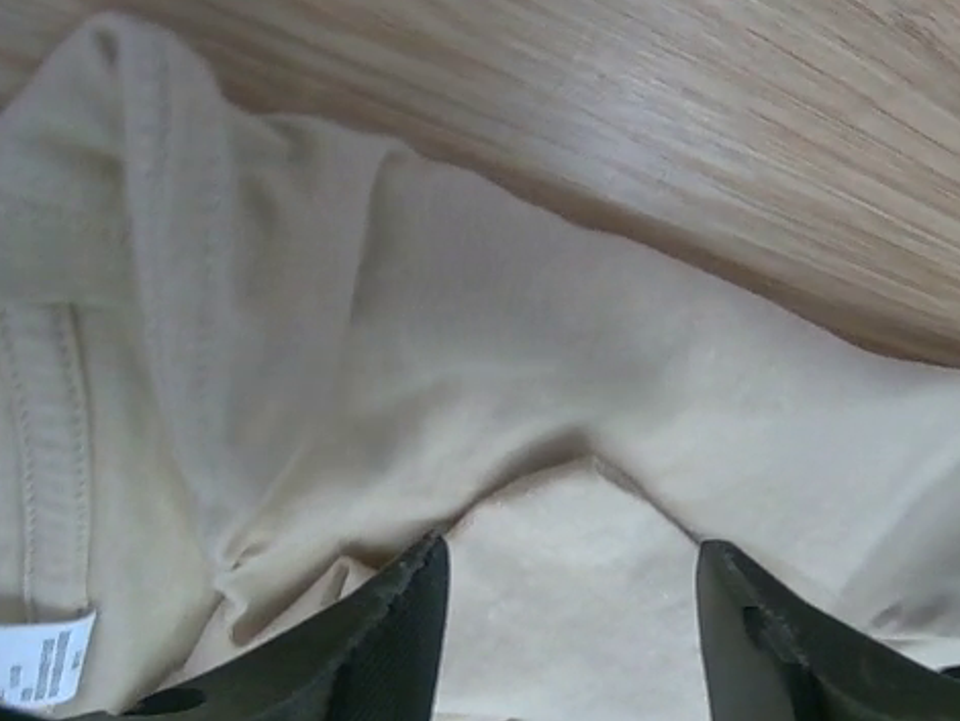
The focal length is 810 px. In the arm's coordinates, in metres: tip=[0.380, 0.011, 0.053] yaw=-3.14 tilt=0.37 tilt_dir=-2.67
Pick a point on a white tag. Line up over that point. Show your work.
White tag: pixel (19, 658)
Spot straight below the gripper: (538, 458)
Gap right in the picture ≈ -0.110 m
Gap up in the picture ≈ -0.029 m
Picture right, in the arm's axes = (cos(yaw), sin(yaw)) = (cos(-3.14), sin(-3.14)) = (-1.000, -0.002)
Picture up, in the arm's axes = (-sin(yaw), cos(yaw)) = (0.002, -1.000)
Move = gap right · picture right + gap up · picture up = -0.110 · (-1.000, -0.002) + (-0.029) · (0.002, -1.000) = (0.110, 0.029) m
New position = tip + move = (0.380, 0.011) + (0.110, 0.029) = (0.490, 0.040) m
Length of the move = √(0.110² + 0.029²) = 0.114 m
Lined up already (within 0.02 m)? 0.114 ≥ 0.02, so no
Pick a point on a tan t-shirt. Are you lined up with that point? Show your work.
Tan t-shirt: pixel (554, 362)
Spot straight below the gripper: (538, 458)
Gap right in the picture ≈ 0.003 m
Gap up in the picture ≈ 0.025 m
Picture right, in the arm's axes = (cos(yaw), sin(yaw)) = (cos(-3.14), sin(-3.14)) = (-1.000, -0.002)
Picture up, in the arm's axes = (-sin(yaw), cos(yaw)) = (0.002, -1.000)
Move = gap right · picture right + gap up · picture up = 0.003 · (-1.000, -0.002) + 0.025 · (0.002, -1.000) = (-0.003, -0.025) m
New position = tip + move = (0.380, 0.011) + (-0.003, -0.025) = (0.377, -0.014) m
Length of the move = √((-0.003)² + (-0.025)²) = 0.025 m
Lined up (within 0.02 m)? 0.025 ≥ 0.02, so no
